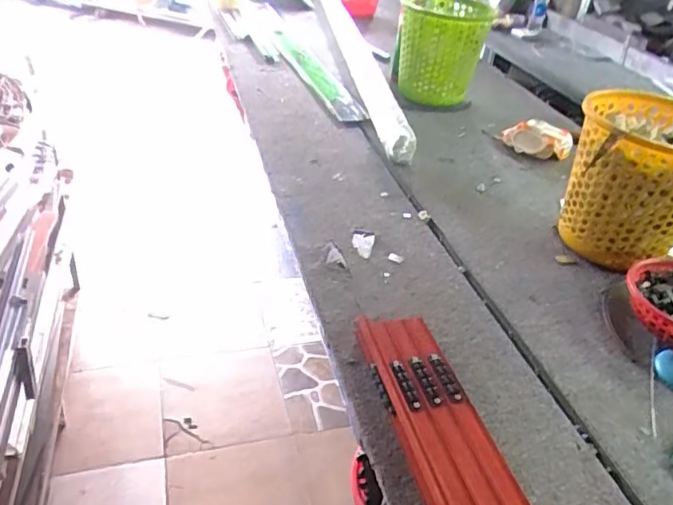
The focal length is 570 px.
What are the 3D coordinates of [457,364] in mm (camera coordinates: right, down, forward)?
(165, 153, 778)

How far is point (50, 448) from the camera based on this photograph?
5.033 ft

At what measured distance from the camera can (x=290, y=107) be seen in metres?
1.242

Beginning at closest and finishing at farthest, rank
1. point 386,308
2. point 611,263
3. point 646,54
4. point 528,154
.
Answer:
point 386,308 → point 611,263 → point 528,154 → point 646,54

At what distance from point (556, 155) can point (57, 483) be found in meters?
1.556

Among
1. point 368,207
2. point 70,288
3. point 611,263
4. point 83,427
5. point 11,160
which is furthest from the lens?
point 70,288

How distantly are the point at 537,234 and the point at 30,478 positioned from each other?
1.287 m

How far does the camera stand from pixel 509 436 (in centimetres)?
68.0

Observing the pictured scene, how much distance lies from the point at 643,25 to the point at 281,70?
6.559 feet

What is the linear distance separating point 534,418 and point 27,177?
1.500 metres

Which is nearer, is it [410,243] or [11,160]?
[410,243]

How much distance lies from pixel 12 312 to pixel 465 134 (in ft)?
3.517

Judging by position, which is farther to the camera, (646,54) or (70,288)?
(646,54)

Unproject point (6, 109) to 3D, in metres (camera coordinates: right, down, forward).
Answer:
(-0.922, -0.399, 1.589)

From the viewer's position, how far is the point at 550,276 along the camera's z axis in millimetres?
965

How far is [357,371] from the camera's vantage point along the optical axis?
0.735 m

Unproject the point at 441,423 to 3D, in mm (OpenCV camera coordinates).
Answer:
(123, 200, 669)

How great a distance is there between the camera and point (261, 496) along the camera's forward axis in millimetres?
1653

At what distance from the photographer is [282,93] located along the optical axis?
4.054 ft

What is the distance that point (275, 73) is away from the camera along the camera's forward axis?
124.7 cm

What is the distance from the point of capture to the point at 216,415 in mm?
1894

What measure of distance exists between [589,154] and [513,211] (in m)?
0.215
